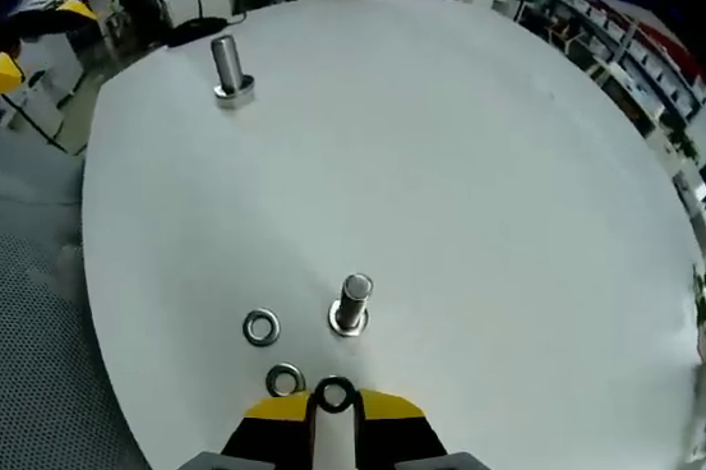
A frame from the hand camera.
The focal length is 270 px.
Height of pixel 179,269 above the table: 0.000 m.
